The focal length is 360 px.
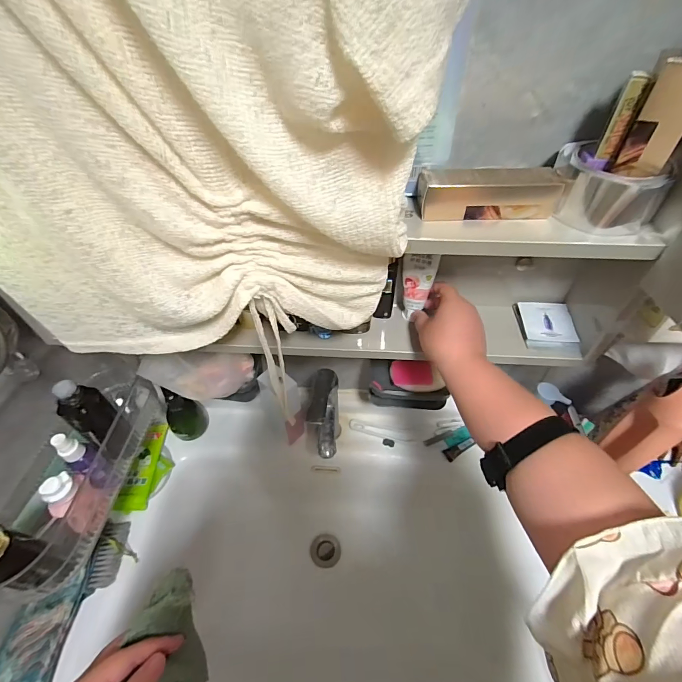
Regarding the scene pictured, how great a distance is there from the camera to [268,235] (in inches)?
11.11

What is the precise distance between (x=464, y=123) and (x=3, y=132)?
1.206ft

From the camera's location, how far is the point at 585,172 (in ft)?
1.100

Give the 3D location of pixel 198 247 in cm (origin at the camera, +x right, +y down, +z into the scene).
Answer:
(-11.5, -7.6, 29.0)

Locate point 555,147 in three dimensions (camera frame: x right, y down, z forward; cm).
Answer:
(21.8, -19.7, 36.5)

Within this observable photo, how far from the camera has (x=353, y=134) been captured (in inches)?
8.79

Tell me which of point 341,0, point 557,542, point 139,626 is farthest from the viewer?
point 139,626

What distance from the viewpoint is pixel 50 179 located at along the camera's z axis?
249 mm

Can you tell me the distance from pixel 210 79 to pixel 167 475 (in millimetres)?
658

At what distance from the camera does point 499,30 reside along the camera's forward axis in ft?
1.003

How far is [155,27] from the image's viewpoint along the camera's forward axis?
0.575ft

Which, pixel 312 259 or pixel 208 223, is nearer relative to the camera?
pixel 208 223

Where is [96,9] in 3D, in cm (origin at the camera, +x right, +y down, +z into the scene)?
(-12.8, -17.4, 18.8)

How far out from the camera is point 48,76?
0.705 ft

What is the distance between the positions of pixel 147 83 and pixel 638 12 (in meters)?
0.381

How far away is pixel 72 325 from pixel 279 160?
1.004ft

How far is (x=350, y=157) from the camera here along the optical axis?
9.10 inches

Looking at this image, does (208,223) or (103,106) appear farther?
(208,223)

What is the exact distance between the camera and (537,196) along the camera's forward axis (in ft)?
1.113

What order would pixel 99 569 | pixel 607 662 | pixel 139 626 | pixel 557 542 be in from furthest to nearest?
pixel 99 569
pixel 139 626
pixel 557 542
pixel 607 662

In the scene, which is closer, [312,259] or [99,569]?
[312,259]

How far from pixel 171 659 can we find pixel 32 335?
432 mm

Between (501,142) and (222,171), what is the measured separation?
0.285m
